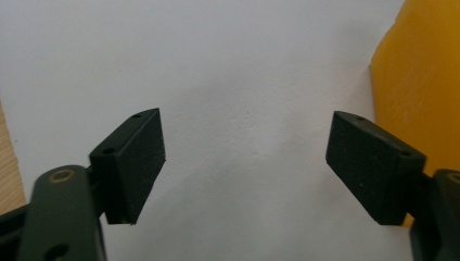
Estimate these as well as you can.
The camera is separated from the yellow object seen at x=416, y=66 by 10.5 centimetres.
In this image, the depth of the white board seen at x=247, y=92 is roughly 15.7 centimetres.
